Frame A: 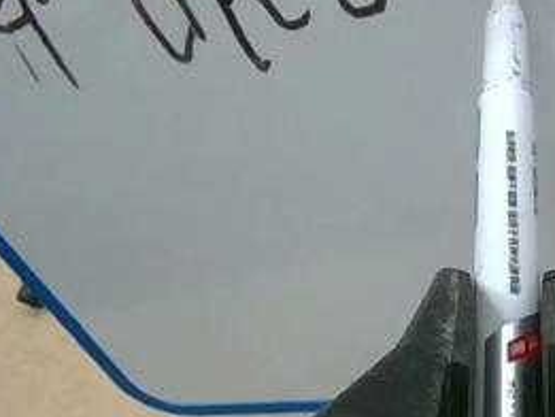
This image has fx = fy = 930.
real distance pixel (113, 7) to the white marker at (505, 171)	11 centimeters
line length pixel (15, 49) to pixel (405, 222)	10 centimeters
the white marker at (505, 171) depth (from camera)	15 centimeters
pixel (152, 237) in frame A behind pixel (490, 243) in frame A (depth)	13 centimeters
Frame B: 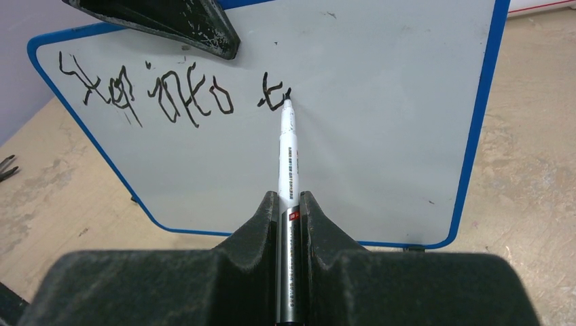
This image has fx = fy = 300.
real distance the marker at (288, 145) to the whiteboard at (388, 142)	8 centimeters
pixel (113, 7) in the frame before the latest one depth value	22 centimeters
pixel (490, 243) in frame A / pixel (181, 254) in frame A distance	14 centimeters
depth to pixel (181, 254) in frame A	27 centimeters
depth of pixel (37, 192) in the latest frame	45 centimeters
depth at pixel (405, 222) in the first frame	23 centimeters
